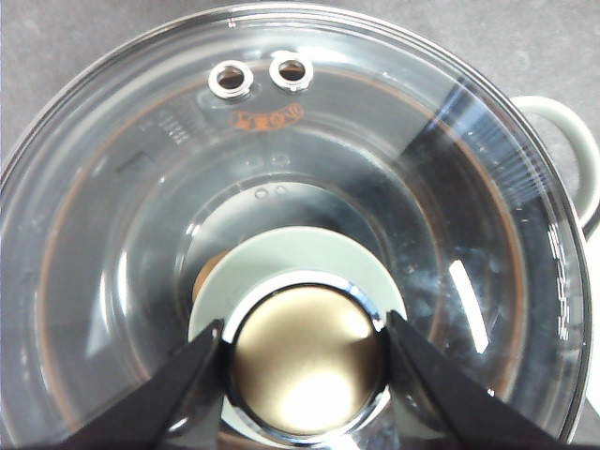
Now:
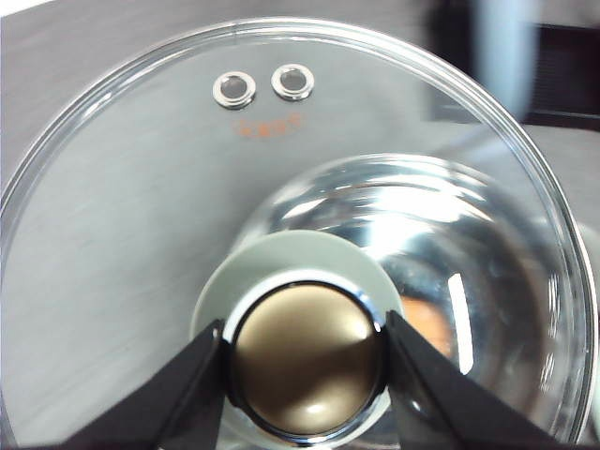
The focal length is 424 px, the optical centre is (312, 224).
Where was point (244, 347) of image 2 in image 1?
moved
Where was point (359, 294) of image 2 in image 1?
moved
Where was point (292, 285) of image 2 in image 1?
moved
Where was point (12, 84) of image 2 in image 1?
out of view
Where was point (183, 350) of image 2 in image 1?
on the gripper
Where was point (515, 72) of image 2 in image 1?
out of view
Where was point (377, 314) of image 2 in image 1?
moved
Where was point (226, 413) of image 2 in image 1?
moved
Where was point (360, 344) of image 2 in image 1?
moved
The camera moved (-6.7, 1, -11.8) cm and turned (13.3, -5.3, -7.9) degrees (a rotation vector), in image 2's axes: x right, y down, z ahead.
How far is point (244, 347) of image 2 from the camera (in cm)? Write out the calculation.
Match in image 1: it moved, so can't triangulate
Estimated depth ≈ 10.8 cm
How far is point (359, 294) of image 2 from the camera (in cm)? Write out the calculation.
Match in image 1: it moved, so can't triangulate
Estimated depth ≈ 11.5 cm
